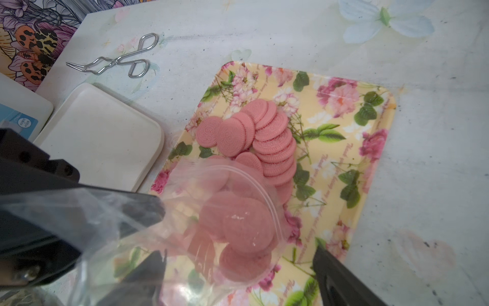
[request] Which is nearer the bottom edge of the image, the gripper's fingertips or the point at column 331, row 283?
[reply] the point at column 331, row 283
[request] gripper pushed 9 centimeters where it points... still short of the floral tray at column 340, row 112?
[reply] yes
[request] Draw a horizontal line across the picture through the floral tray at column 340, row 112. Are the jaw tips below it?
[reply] yes
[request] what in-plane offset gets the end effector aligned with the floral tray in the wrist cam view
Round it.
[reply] 11 centimeters to the right, 5 centimeters up
